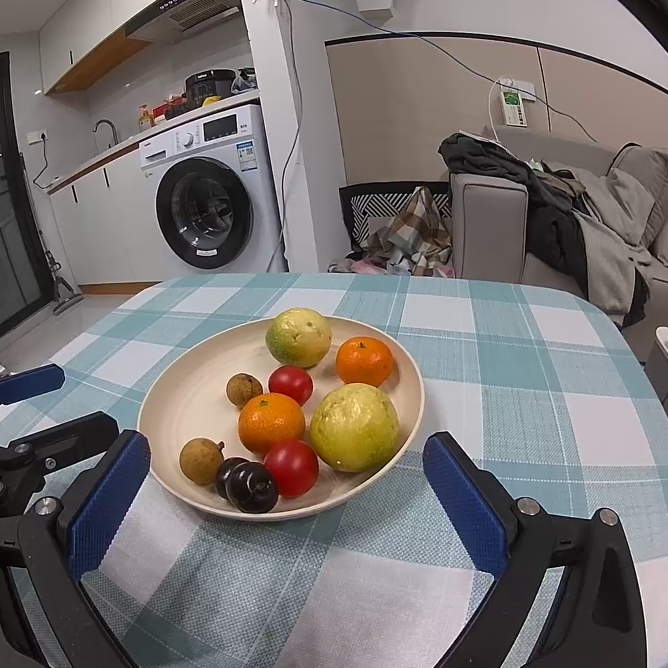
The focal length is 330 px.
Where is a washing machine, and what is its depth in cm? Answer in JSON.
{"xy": [215, 219], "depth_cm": 145.7}
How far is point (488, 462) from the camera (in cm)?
16.6
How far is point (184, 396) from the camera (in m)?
0.260
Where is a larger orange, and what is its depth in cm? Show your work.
Position in the image: (272, 417)
Endpoints: (238, 434), (300, 408)
Size in pixels = √((300 − 238)² + (434 − 408)²) = 67 px
True size ≈ 4.0 cm
Depth = focal length × true size / size in pixels = 330 × 4.0 / 67 = 19.7 cm
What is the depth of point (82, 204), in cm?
164.9
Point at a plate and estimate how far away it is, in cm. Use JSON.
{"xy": [185, 405], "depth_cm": 25.3}
